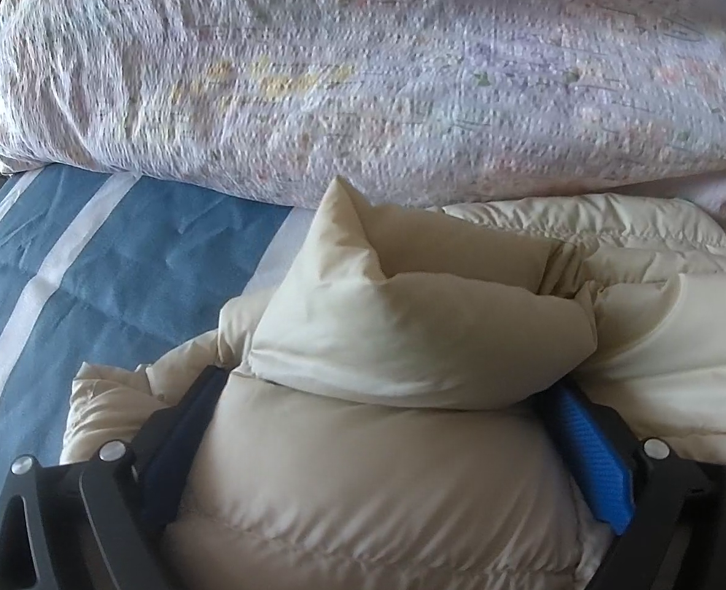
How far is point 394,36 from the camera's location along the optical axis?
10.6cm

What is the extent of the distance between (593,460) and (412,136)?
105mm

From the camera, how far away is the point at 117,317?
14.1 cm

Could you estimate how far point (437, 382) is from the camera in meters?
0.074

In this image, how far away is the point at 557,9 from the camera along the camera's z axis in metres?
0.086

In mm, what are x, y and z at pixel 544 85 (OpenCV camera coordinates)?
(57, -66, 96)

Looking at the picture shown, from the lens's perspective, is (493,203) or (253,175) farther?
(253,175)

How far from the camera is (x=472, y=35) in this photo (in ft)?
0.328

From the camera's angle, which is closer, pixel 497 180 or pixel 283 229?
pixel 497 180

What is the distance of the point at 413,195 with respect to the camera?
127mm

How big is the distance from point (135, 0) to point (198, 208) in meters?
0.109

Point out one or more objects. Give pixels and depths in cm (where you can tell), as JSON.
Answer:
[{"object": "cream puffer jacket", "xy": [386, 496]}, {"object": "big rolled floral pink quilt", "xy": [417, 23], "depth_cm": 10.3}]

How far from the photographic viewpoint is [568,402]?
8.3 centimetres

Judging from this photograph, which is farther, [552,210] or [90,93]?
[90,93]

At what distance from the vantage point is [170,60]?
12.4cm

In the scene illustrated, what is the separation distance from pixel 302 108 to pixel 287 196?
0.129 ft

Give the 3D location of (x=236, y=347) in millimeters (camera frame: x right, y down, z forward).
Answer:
(-38, 16, 107)

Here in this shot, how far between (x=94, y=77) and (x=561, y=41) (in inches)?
8.16
